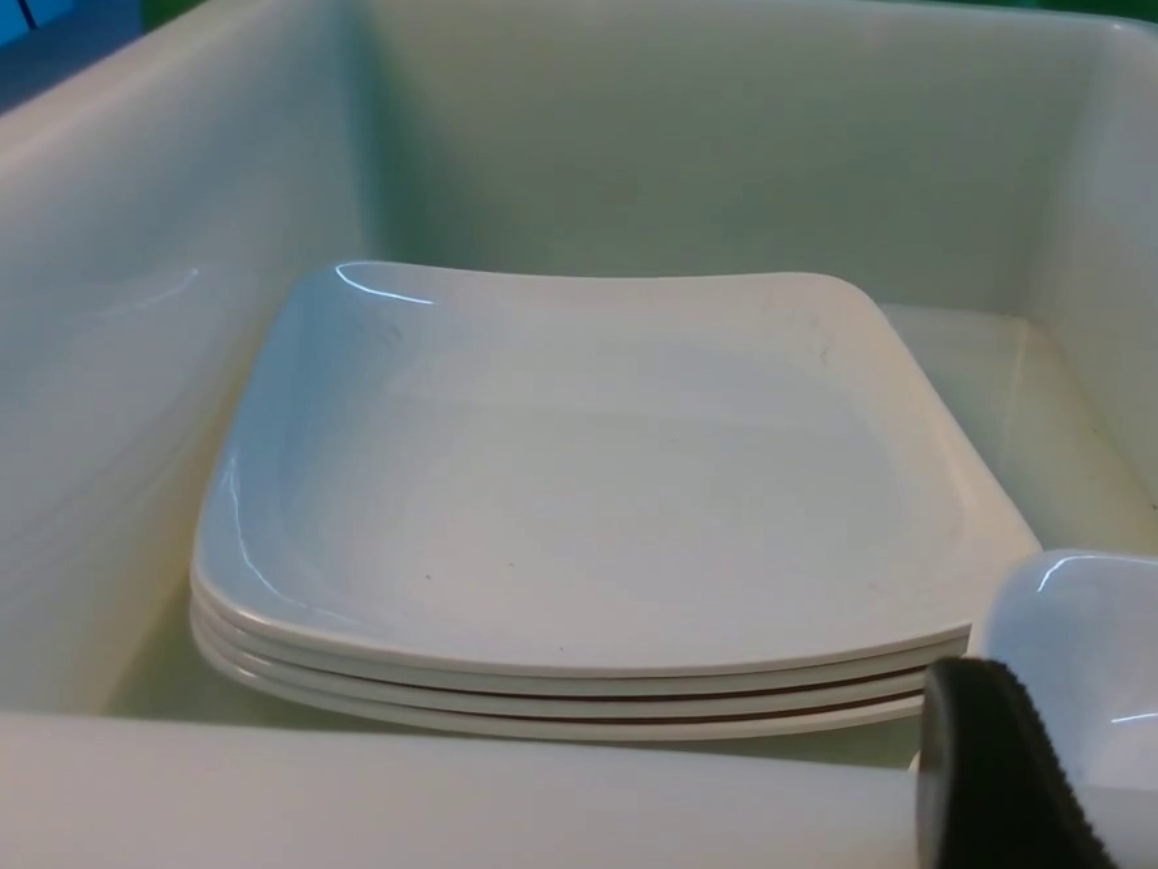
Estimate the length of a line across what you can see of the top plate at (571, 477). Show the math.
Physical size ≈ 23.3 cm
Edge pixels: (219, 462), (996, 484)
Size in pixels = √((996 − 219)² + (484 − 462)²) = 777 px
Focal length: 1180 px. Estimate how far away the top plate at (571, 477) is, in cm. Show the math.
Depth = focal length × physical size ÷ size in pixels = 1180 × 23.3 ÷ 777 = 35.4 cm
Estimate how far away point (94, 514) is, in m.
0.32
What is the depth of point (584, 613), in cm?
32.0
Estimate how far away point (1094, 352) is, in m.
0.51
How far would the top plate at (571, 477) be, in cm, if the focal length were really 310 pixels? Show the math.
Depth = focal length × physical size ÷ size in pixels = 310 × 23.3 ÷ 777 = 9.3 cm
